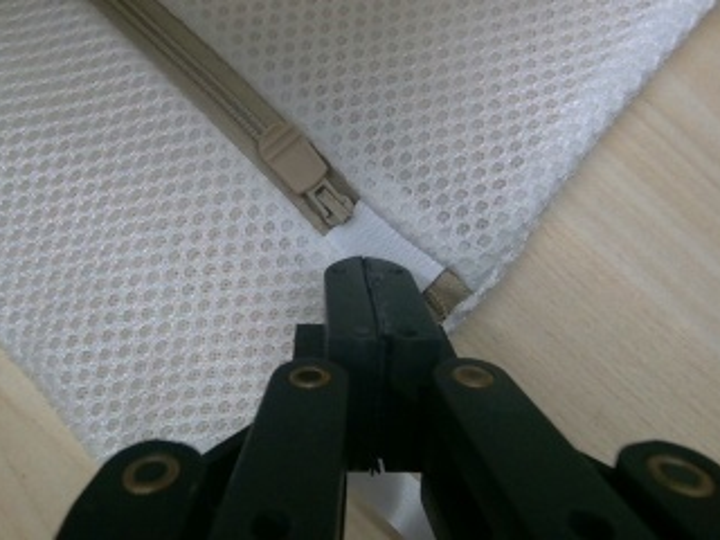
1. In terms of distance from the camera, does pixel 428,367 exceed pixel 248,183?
no
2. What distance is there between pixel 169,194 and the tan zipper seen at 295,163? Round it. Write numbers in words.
three centimetres
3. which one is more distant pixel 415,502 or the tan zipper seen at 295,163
the tan zipper seen at 295,163
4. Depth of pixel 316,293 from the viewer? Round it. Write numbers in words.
ten centimetres
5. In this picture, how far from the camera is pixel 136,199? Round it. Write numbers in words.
twelve centimetres
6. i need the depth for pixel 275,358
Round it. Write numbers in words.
ten centimetres
